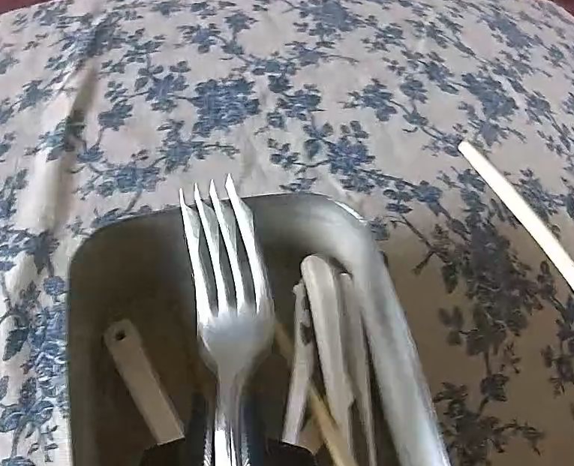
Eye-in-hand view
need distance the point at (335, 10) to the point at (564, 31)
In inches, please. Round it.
approx. 14 inches
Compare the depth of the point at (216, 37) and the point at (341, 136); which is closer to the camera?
the point at (341, 136)
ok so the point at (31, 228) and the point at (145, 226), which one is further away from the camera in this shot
the point at (31, 228)
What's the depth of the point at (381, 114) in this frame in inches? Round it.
approx. 13 inches
